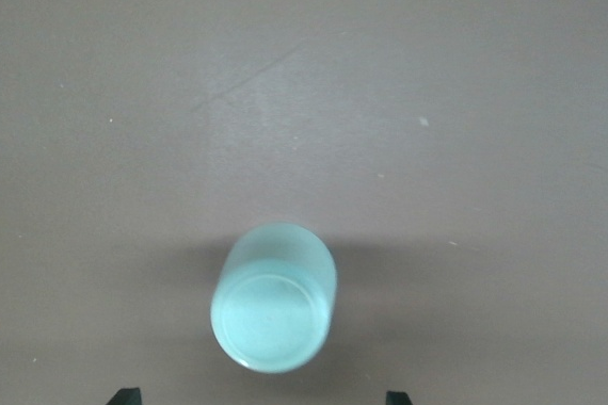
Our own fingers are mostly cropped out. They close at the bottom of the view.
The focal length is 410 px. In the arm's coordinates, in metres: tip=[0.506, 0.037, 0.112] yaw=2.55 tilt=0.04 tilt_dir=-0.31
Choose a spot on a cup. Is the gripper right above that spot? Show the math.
Cup: pixel (273, 307)
Spot straight below the gripper: (274, 364)
Gap right in the picture ≈ 0.001 m
Gap up in the picture ≈ 0.029 m
Picture right, in the arm's axes = (cos(yaw), sin(yaw)) = (cos(2.55), sin(2.55)) = (-0.830, 0.558)
Picture up, in the arm's axes = (-sin(yaw), cos(yaw)) = (-0.558, -0.830)
Move = gap right × picture right + gap up × picture up = 0.001 × (-0.830, 0.558) + 0.029 × (-0.558, -0.830) = (-0.017, -0.024) m
Target = tip + move = (0.506, 0.037) + (-0.017, -0.024) = (0.489, 0.013) m
Distance to move = √((-0.017)² + (-0.024)²) = 0.029 m
Lined up (within 0.02 m)? 0.029 ≥ 0.02, so no
